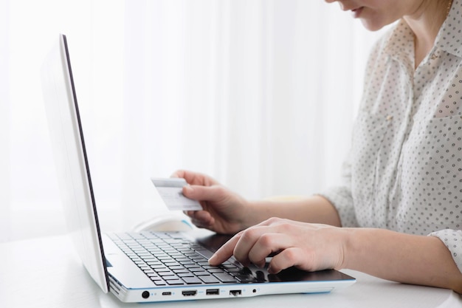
foreground pick, the white laptop lid @ (x=72, y=161) vs the laptop keyboard @ (x=177, y=260): the white laptop lid
